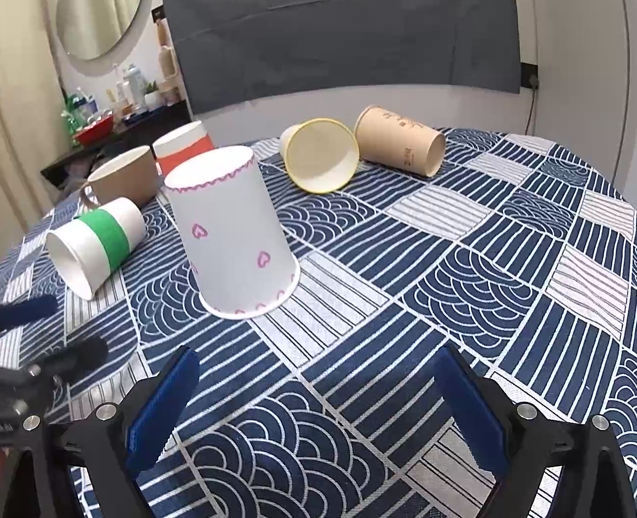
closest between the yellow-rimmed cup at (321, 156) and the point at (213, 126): yellow-rimmed cup at (321, 156)
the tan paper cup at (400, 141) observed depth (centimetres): 29
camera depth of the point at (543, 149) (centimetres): 34
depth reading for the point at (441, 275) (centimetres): 19
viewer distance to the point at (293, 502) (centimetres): 10
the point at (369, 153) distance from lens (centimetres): 32
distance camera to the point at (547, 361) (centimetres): 13
